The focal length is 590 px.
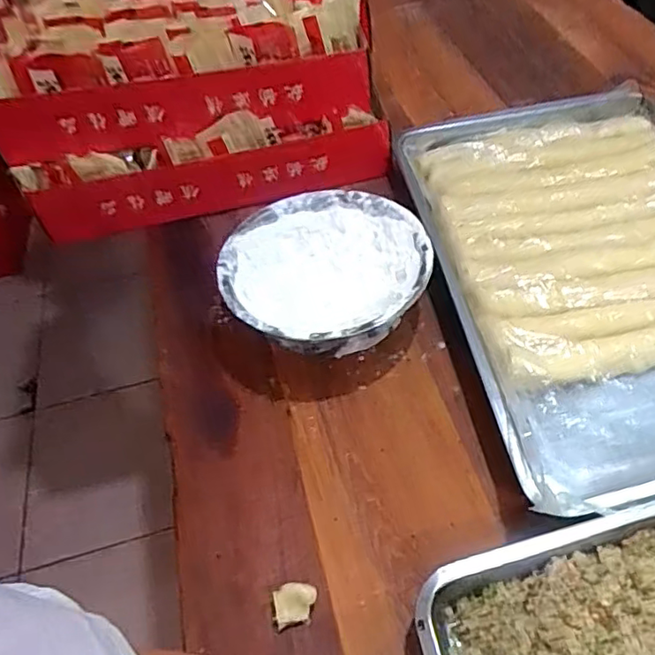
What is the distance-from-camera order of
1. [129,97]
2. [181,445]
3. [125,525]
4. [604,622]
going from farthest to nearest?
[125,525] > [129,97] > [181,445] > [604,622]

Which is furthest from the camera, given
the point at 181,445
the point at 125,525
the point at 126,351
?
the point at 126,351

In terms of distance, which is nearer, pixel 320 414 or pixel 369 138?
pixel 320 414

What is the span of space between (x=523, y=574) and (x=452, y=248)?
381mm

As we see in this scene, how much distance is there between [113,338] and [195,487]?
1120mm

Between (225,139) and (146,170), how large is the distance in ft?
0.360

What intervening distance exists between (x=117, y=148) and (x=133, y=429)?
0.801m

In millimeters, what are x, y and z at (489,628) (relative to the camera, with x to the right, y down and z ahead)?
(123, 230, 425)

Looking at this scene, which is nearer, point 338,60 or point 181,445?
point 181,445

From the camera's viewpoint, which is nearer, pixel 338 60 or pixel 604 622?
pixel 604 622

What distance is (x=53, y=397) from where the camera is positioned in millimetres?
1544

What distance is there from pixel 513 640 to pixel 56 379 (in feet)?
4.653

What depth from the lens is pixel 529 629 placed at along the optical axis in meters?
0.407

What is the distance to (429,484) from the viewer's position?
0.539 metres

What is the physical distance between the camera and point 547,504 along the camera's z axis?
438 millimetres

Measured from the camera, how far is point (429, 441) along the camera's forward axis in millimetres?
572

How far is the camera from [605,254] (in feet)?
2.173

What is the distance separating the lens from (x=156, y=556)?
1.238m

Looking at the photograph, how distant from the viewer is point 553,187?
2.484 ft

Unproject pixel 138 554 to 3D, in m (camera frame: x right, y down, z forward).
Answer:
(-0.380, 0.466, 1.238)

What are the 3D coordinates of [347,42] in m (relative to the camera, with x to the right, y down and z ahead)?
(0.030, -0.367, 0.789)

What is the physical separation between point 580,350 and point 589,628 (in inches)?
11.22

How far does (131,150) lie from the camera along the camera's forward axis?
82.0 centimetres
